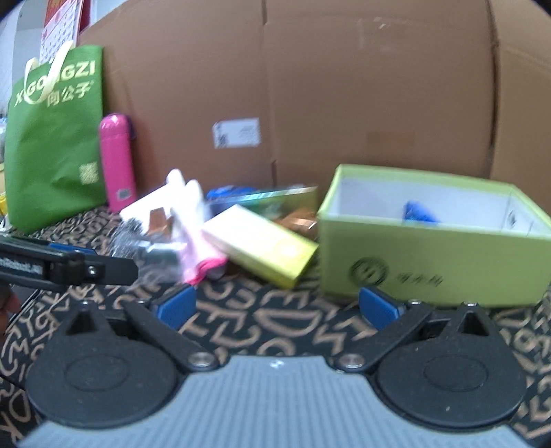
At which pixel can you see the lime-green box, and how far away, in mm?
[430,255], 189 mm

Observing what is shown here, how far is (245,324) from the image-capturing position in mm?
210

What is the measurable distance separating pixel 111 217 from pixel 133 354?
480 mm

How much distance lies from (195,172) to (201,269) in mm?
237

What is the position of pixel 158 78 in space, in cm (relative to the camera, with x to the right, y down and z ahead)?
(-22.3, -28.0, 37.9)

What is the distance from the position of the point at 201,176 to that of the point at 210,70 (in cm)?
18.7

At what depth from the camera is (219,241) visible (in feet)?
0.904

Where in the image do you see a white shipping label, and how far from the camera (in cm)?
(237, 133), 37.3 cm

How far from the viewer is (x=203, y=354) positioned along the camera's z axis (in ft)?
0.199

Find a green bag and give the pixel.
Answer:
[55,145]

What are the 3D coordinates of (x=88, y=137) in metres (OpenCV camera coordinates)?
(-0.441, -0.212, 0.445)

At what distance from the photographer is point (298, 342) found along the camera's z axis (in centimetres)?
19.2

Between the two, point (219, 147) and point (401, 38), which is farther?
point (219, 147)

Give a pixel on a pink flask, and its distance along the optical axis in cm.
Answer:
(117, 162), 44.3 cm

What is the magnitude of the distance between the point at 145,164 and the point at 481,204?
59.0 cm

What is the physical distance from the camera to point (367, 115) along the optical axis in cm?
29.6

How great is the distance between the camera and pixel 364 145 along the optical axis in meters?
0.315

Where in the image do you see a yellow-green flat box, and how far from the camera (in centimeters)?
(262, 248), 27.1 centimeters

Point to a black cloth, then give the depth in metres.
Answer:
(282, 324), 0.210 metres

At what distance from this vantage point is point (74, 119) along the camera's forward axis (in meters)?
0.407

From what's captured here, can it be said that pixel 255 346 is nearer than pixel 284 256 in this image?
Yes

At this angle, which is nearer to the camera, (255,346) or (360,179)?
(255,346)

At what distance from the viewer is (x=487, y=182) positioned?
0.755ft
